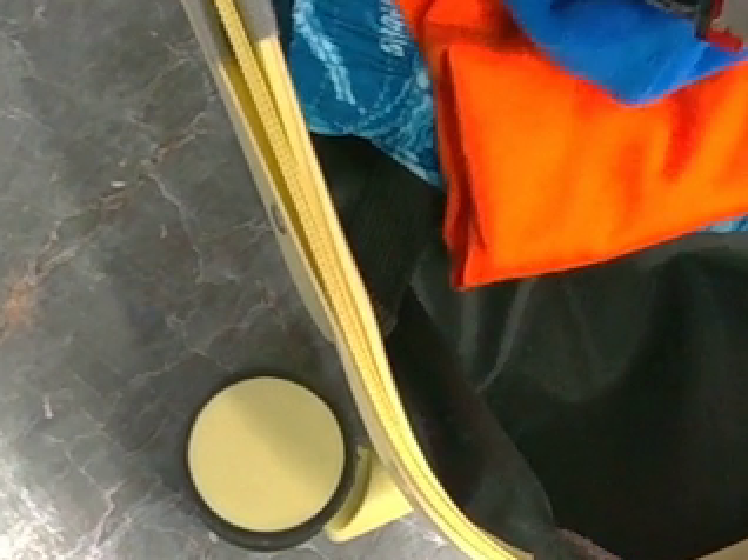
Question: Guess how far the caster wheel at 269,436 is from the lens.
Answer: 30.2 cm.

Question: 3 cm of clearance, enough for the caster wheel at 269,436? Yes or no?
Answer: No.

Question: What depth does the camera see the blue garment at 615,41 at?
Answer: 25.7 cm.

